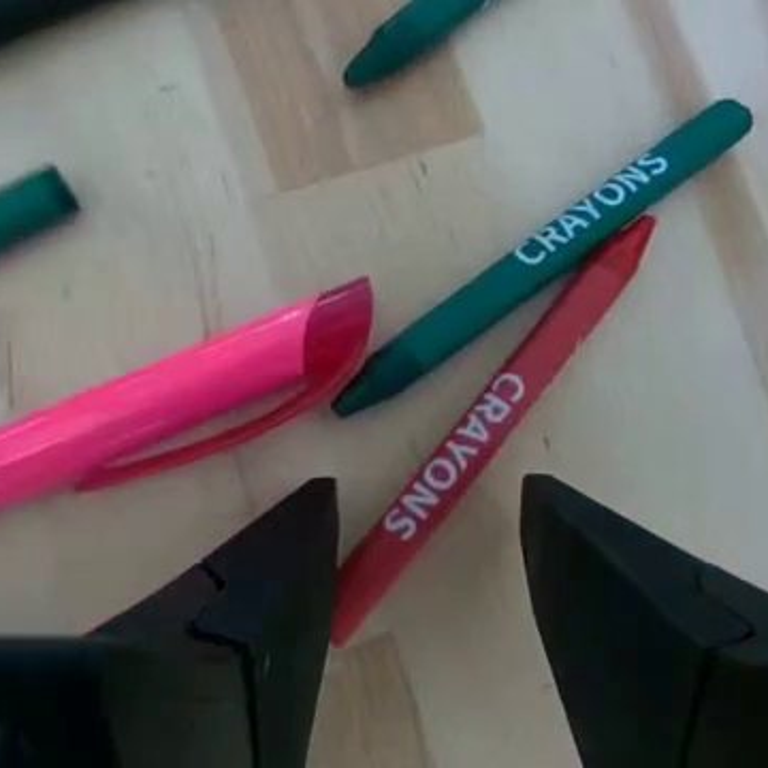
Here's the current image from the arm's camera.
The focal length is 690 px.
Would a robot be mistaken if it reported that the pink pen at (26,481) appears left of the green crayon at (551,248) in the camera image?
no

If something is placed just right of the pink pen at (26,481) in the picture, is it on the side of the pink pen at (26,481) that faces the green crayon at (551,248)?
yes

